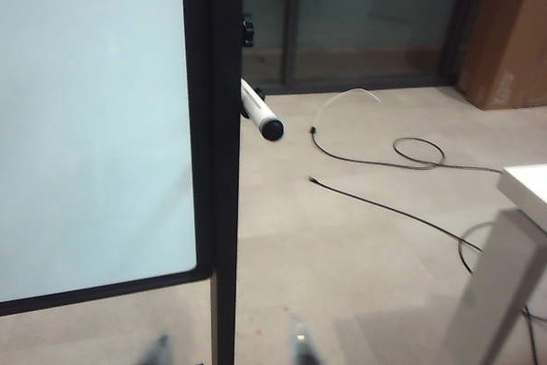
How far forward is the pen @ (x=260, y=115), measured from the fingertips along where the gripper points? 7.6 inches
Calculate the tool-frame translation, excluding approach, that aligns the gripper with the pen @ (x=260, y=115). left 0.1 inches / down 0.9 inches
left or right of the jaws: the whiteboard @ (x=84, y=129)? left
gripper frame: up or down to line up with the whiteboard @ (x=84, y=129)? down
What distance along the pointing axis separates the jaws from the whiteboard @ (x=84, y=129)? 7.9 inches
